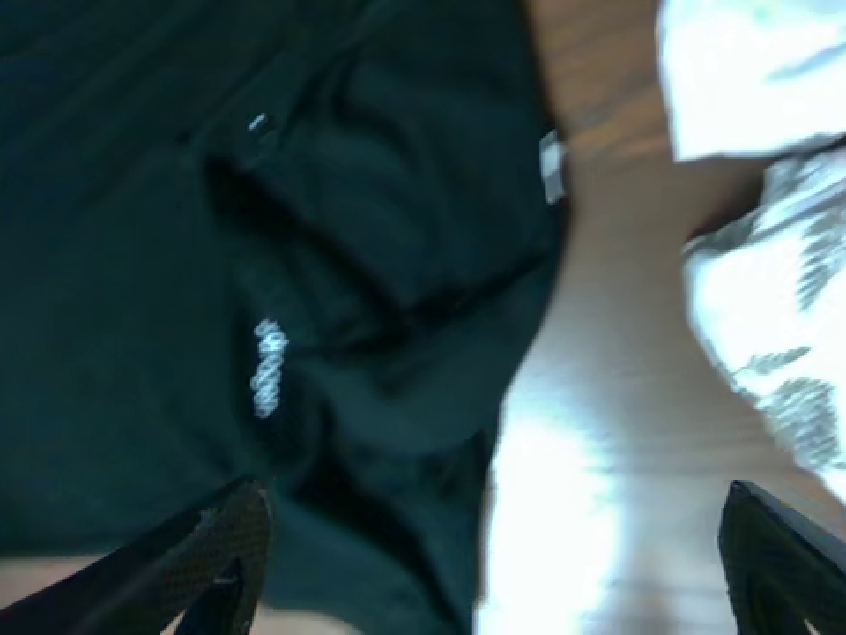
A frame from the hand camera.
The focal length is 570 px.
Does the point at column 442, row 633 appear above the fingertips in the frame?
no

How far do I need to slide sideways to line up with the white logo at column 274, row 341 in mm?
130 left

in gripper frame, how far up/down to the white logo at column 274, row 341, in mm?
81 down

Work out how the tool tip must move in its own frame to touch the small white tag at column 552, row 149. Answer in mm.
27 right, 29 up, 214 forward

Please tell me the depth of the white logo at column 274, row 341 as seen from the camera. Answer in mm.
333

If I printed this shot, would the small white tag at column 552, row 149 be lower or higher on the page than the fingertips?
higher

